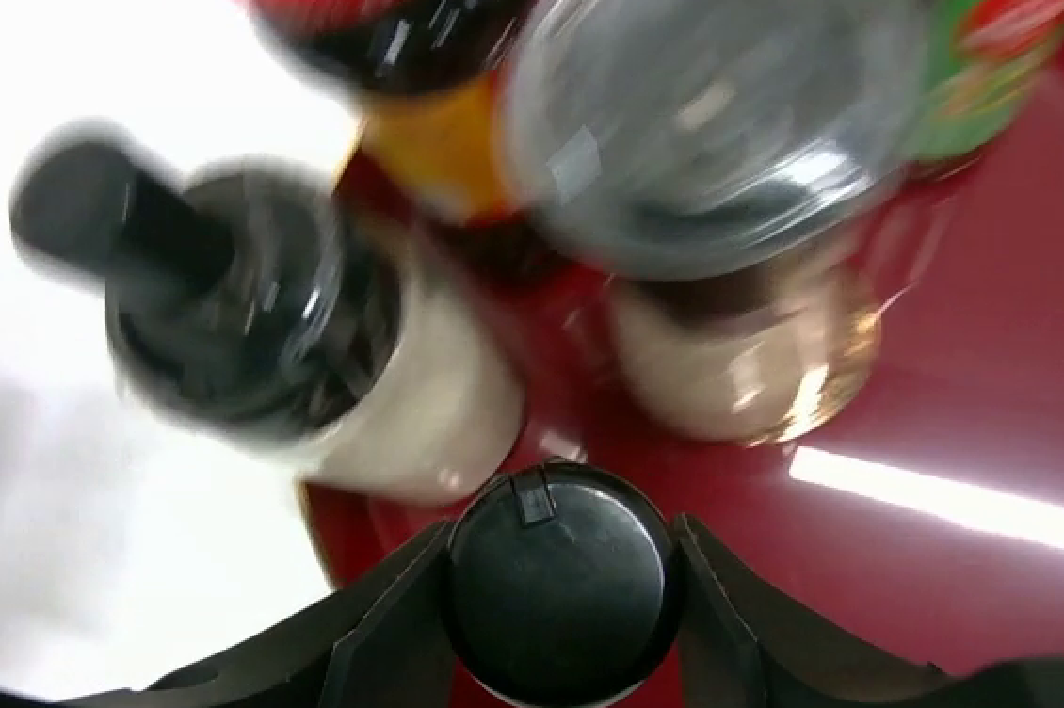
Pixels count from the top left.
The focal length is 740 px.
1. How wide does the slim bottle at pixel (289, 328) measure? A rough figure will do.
51 mm
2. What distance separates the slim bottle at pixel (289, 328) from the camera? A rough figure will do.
133 mm
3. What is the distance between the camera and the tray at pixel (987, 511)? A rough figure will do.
212 mm
